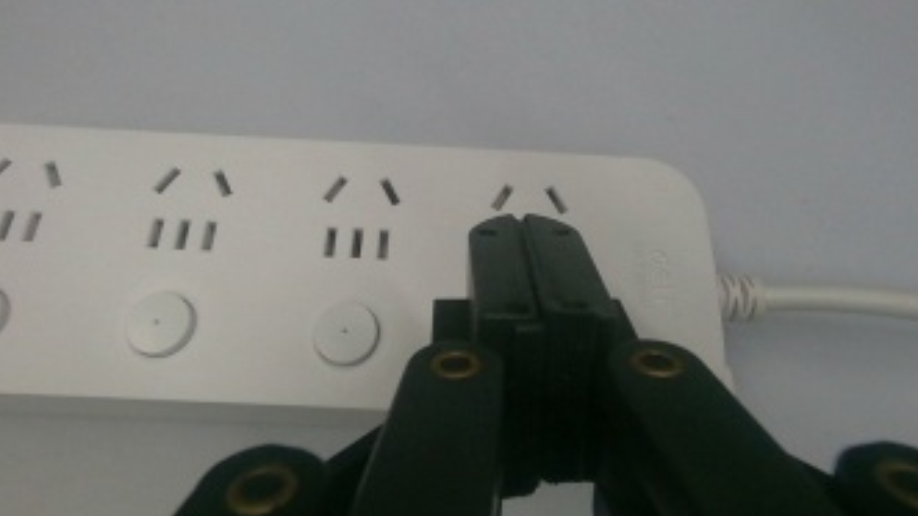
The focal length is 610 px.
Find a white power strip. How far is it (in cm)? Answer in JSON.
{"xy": [106, 264], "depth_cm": 14.1}
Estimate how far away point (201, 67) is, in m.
0.20
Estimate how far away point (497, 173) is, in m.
0.15
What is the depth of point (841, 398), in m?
0.17
